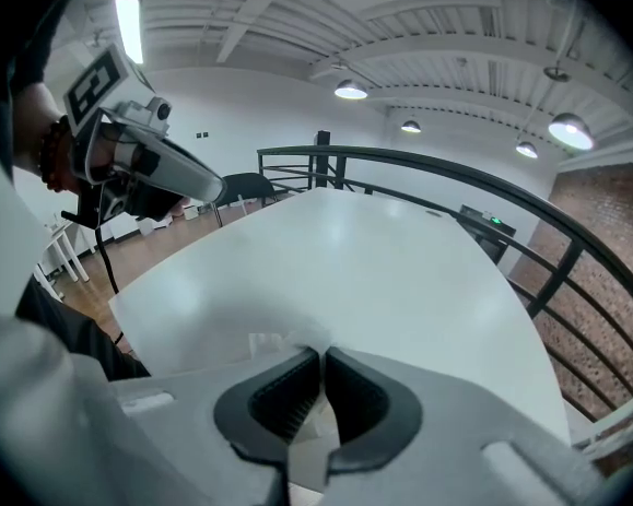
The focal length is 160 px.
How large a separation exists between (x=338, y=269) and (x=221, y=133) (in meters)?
3.639

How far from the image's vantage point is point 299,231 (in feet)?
1.097

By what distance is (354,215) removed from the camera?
0.432m

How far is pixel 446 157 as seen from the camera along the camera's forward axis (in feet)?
11.876

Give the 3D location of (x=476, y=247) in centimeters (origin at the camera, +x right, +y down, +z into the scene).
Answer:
(41.2, -2.2, 32.5)

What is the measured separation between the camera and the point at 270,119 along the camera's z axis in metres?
2.818

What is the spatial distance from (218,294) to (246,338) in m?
0.075

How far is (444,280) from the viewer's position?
0.701 feet

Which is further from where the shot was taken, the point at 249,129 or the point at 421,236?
the point at 249,129

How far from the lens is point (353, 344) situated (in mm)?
133

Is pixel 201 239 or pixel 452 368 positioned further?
pixel 201 239

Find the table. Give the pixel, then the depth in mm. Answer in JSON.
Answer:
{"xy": [355, 269], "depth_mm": 231}

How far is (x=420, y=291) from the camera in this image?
19.4cm

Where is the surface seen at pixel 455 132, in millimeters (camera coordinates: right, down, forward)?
(3724, -3402, 3160)

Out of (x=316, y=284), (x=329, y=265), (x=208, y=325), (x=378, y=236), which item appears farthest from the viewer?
(x=378, y=236)

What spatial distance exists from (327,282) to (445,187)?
563.7 cm

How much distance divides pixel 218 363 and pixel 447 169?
97.6cm

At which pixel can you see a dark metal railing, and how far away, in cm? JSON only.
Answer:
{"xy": [465, 192], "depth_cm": 356.8}

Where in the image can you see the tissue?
(270,343)

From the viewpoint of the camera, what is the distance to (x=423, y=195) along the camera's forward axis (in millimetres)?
4458
